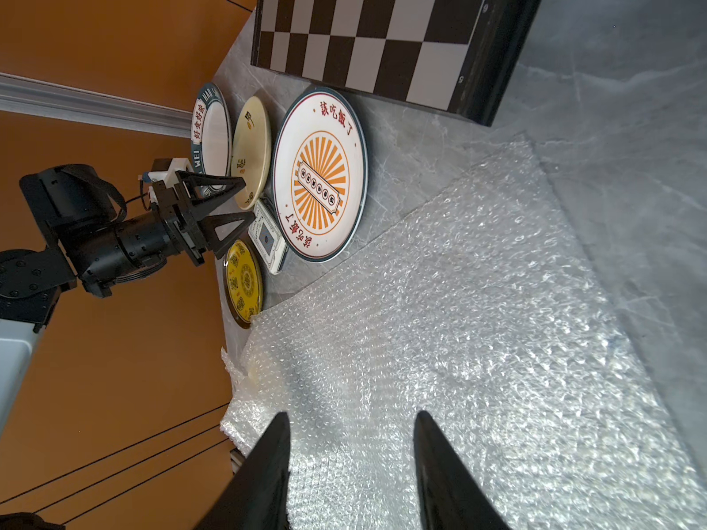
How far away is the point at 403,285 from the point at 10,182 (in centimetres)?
70.2

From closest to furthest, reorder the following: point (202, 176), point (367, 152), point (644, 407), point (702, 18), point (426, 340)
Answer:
point (702, 18) < point (644, 407) < point (426, 340) < point (367, 152) < point (202, 176)

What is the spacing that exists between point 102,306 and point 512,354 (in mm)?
699

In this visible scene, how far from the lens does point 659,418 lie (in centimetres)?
16.7

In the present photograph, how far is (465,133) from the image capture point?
0.754 feet

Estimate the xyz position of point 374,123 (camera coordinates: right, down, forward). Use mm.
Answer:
(21, -131, 291)

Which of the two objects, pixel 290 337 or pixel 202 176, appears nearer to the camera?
pixel 202 176

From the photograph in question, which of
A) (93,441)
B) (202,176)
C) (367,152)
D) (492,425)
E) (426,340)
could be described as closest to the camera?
(492,425)

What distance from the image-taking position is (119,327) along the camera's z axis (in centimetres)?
58.9

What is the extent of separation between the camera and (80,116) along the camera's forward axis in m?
0.583

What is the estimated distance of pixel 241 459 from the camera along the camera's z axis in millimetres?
674

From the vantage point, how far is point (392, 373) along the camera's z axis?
12.13 inches

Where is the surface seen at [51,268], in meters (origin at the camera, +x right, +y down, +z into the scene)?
(-0.306, 0.003, 0.301)

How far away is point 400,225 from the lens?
11.08 inches

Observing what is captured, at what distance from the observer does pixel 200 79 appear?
58.7cm

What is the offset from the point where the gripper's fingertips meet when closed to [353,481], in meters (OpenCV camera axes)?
(0.000, 0.203, 0.279)

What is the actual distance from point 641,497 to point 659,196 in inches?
6.39

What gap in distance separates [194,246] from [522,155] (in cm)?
37.0

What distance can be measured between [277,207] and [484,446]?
1.131ft

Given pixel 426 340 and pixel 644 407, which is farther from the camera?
pixel 426 340

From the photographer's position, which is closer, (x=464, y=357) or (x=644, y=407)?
(x=644, y=407)

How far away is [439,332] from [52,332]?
2.178 ft

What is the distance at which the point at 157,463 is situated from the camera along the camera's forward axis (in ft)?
2.004

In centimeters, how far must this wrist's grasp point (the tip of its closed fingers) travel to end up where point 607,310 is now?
17.4

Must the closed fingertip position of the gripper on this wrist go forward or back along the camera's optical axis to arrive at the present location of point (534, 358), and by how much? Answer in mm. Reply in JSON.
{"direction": "forward", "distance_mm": 114}

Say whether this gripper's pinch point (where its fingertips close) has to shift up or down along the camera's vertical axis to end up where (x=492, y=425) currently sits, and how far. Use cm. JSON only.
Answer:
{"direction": "down", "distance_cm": 6.9}

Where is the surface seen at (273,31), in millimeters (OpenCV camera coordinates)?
(-93, -252, 339)
